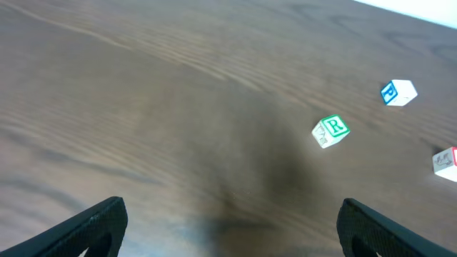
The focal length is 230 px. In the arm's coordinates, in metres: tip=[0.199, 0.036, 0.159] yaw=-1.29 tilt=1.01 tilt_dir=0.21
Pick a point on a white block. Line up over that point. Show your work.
White block: pixel (445, 159)
Going straight down, the gripper lands at: (210, 246)
Gap right in the image ≈ 0.302 m
Gap up in the image ≈ 0.105 m
Image right, in the arm's axes = (cos(yaw), sin(yaw)) = (cos(-1.29), sin(-1.29)) = (0.277, -0.961)
Image up, in the arm's axes = (-sin(yaw), cos(yaw)) = (0.961, 0.277)
Move = gap right · image right + gap up · image up = 0.302 · (0.277, -0.961) + 0.105 · (0.961, 0.277) = (0.185, -0.261) m
Target = tip + move = (0.199, 0.036) + (0.185, -0.261) = (0.384, -0.225) m
Distance to move = √(0.185² + (-0.261)²) = 0.320 m
Lined up to begin with (within 0.02 m)? 0.320 ≥ 0.02, so no
